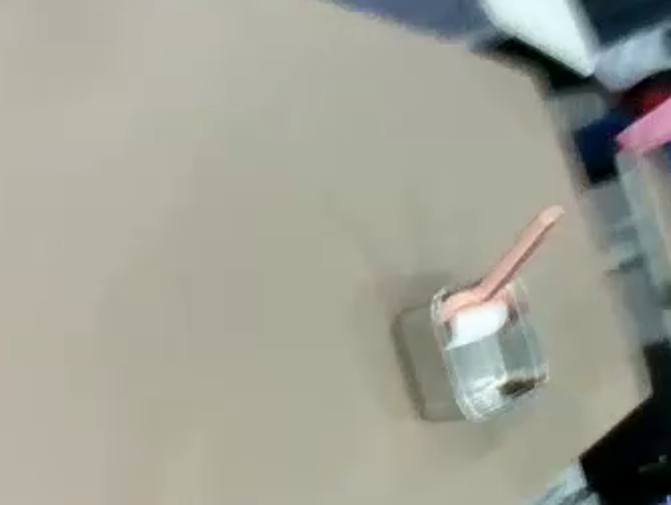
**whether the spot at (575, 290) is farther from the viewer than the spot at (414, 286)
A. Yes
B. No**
A.

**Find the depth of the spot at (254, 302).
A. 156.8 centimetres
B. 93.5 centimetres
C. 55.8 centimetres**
C.

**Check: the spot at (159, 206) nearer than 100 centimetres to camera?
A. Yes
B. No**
A.

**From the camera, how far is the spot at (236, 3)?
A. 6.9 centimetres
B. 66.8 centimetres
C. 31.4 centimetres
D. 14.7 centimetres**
B.

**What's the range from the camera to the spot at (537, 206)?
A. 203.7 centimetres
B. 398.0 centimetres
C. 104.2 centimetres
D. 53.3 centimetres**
C.

